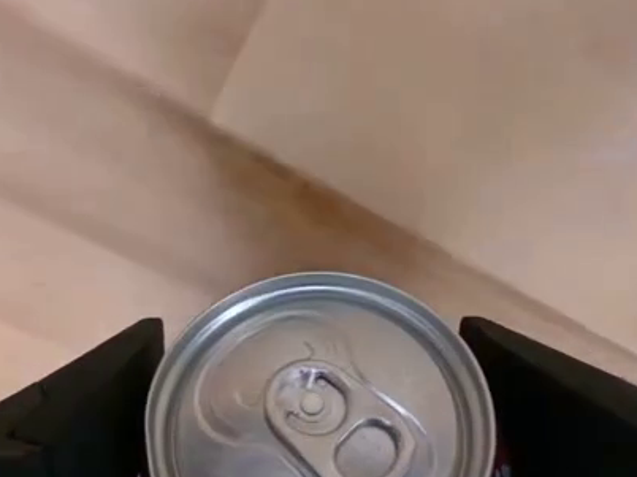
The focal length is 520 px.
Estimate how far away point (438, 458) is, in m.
0.079
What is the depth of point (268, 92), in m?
0.102
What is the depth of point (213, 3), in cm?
9.3
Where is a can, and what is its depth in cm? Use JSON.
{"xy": [322, 419], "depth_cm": 8.2}
